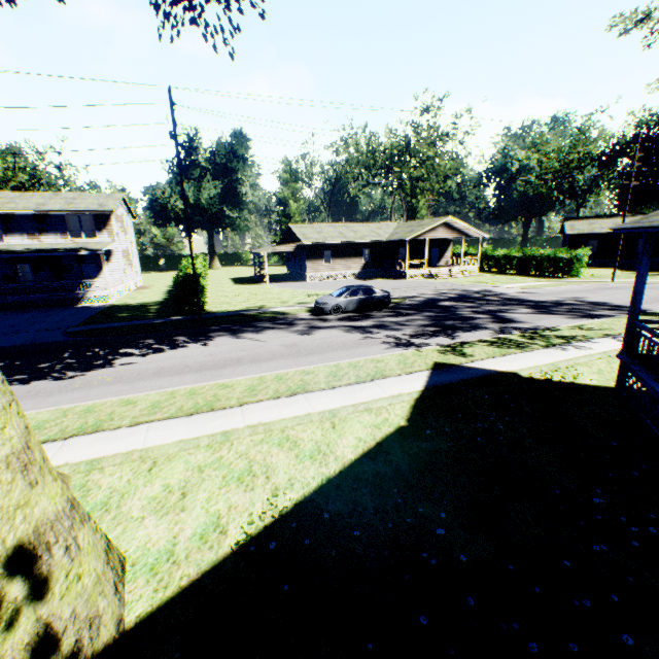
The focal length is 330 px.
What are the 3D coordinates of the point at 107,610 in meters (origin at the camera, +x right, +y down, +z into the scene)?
(-2.40, 3.03, 3.56)

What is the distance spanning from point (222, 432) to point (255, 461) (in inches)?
54.1

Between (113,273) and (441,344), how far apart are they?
32457 millimetres

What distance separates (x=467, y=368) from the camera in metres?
11.1

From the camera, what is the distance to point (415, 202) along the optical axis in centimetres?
7012

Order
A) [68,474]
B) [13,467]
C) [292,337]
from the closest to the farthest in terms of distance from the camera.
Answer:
1. [13,467]
2. [68,474]
3. [292,337]

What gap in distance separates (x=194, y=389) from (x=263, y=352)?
13.0 ft

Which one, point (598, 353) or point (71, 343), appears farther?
point (71, 343)

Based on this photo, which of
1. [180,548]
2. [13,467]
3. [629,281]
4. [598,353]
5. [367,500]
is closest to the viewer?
[13,467]

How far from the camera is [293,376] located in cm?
1096

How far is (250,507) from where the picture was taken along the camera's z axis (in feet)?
18.6

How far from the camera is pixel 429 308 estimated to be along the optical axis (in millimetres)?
21375

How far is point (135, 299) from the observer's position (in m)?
30.1

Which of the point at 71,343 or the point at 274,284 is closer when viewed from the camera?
the point at 71,343

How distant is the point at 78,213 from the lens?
30.4m

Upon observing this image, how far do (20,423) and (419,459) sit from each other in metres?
6.26

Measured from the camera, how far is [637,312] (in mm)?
8797

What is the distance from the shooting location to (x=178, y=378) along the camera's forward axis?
37.5ft

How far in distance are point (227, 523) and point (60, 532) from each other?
2606 mm

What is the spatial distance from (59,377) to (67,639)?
11.5 meters

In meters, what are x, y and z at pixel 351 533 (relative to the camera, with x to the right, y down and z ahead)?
(0.34, 3.12, 5.03)

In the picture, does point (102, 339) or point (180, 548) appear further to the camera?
point (102, 339)

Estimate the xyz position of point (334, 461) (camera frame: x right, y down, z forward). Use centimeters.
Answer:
(10, 272, 678)
